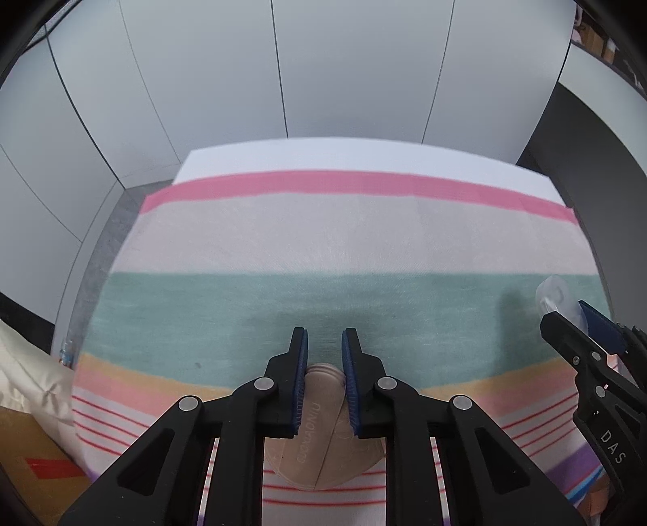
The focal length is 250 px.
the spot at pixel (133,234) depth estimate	20.4 cm
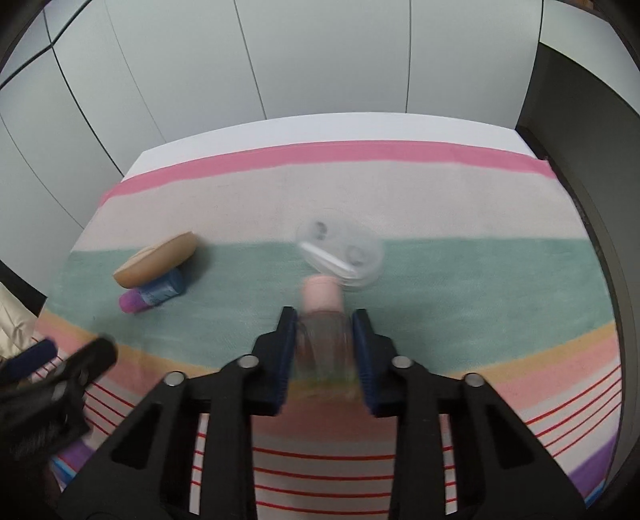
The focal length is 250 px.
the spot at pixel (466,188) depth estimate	17.4 cm
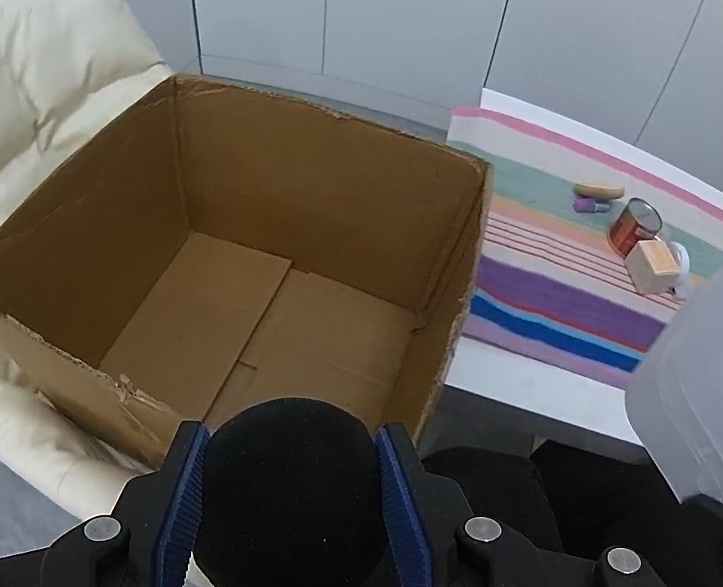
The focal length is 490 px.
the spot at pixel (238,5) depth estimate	123.3 cm
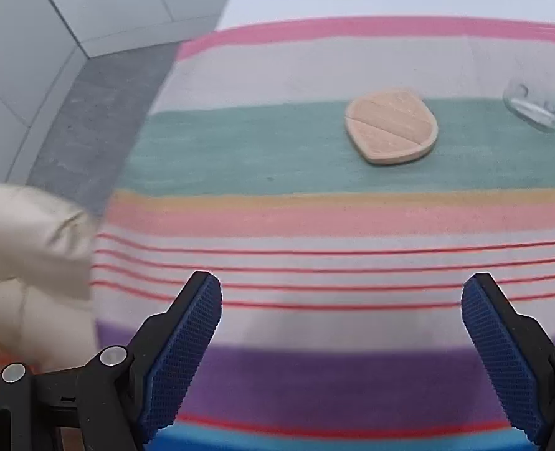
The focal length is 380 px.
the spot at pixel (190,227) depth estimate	28.0 cm
